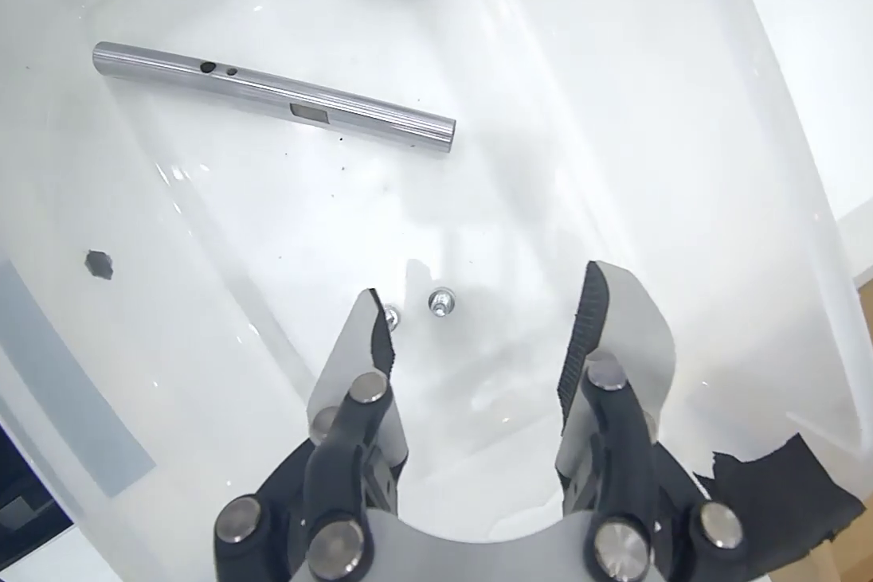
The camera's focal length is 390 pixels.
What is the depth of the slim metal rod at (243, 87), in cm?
16.4
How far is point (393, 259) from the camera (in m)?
0.180
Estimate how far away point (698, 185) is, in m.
0.185
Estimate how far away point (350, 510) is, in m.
0.062
